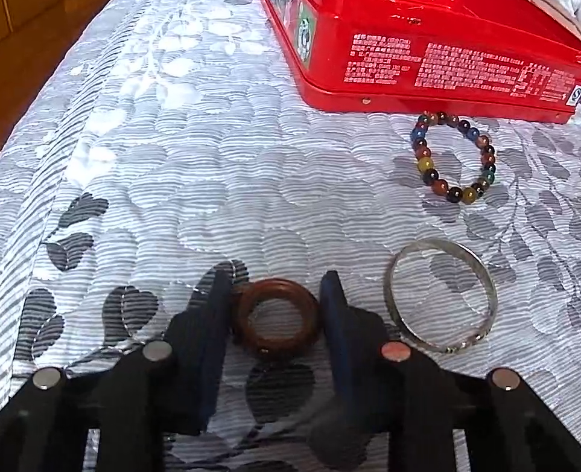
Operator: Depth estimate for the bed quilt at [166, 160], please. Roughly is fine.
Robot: 16 centimetres
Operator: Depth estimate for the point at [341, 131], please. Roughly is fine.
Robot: 19 centimetres
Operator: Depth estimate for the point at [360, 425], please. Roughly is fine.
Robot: 7 centimetres
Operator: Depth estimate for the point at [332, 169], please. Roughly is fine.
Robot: 17 centimetres
